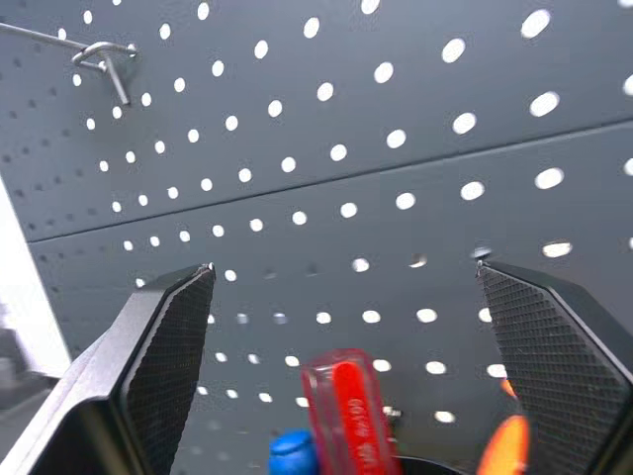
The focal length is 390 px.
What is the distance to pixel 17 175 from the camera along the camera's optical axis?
0.295 meters

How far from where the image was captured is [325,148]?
17.1cm

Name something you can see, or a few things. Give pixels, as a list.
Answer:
- red-handled screwdriver (348,417)

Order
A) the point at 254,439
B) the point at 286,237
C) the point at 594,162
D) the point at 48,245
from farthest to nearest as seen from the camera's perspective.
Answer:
the point at 48,245 → the point at 254,439 → the point at 286,237 → the point at 594,162

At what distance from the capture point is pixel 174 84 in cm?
20.4

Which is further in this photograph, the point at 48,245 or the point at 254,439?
the point at 48,245

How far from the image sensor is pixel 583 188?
128 millimetres

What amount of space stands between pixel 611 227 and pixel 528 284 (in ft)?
0.231

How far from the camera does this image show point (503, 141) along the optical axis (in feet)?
0.451

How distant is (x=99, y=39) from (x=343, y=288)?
0.650ft

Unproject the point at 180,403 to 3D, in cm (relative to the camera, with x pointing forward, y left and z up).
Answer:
(7.5, 2.6, -3.2)

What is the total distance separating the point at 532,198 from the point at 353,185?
69 mm

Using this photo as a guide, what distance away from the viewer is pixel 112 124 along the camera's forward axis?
0.768 feet

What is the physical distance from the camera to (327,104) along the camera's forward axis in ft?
0.545

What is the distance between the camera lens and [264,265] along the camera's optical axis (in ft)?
0.668

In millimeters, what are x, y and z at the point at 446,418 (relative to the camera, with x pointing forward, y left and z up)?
(172, -58, -80)

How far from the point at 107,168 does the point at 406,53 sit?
0.197m

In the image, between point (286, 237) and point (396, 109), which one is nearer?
point (396, 109)
